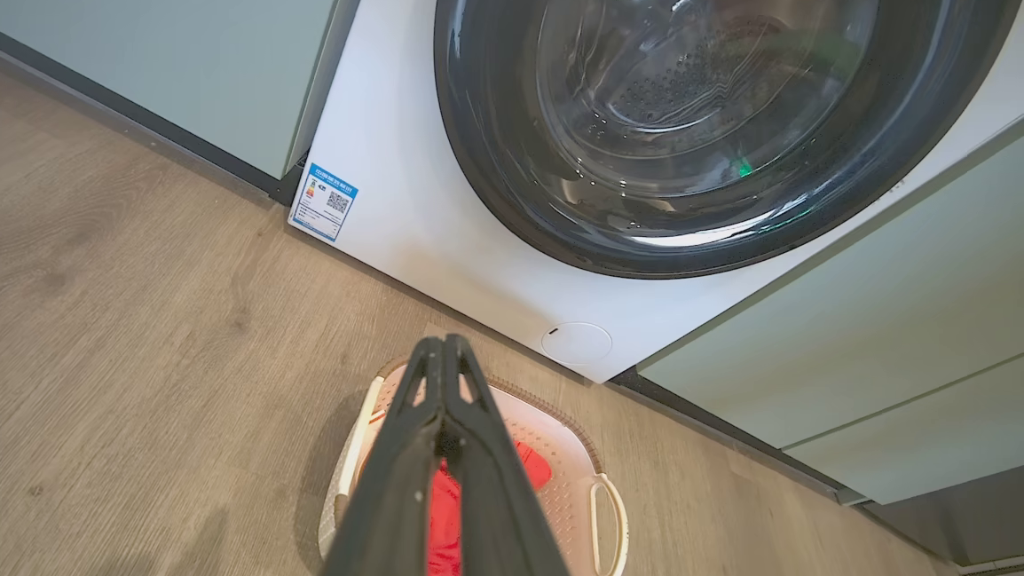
If the image centre were the origin and the x-axis pointed right, would the label at 324,202's x value be positive or negative?
negative
Would you be wrong to say the label at 324,202 is in neither the centre nor the right of the picture?
no
